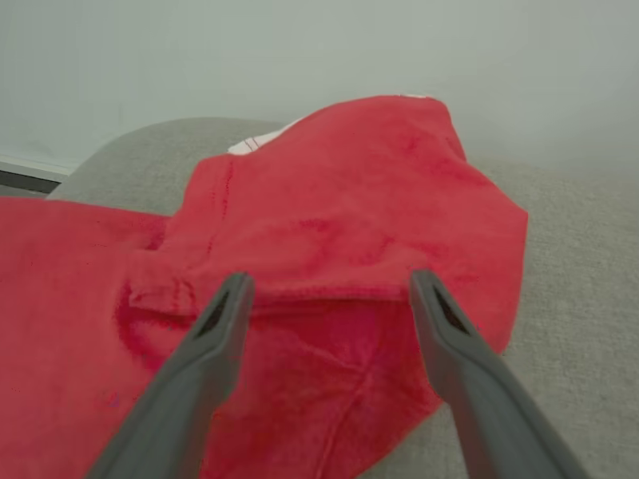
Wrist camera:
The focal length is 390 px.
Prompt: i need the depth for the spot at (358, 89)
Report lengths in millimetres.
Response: Approximately 433 millimetres.

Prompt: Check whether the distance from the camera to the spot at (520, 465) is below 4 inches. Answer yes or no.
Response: Yes.

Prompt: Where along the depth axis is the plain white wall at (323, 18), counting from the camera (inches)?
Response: Estimated at 15.2 inches.

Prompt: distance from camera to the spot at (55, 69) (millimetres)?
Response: Estimated at 561 millimetres.

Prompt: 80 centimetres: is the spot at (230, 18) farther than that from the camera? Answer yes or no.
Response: No.

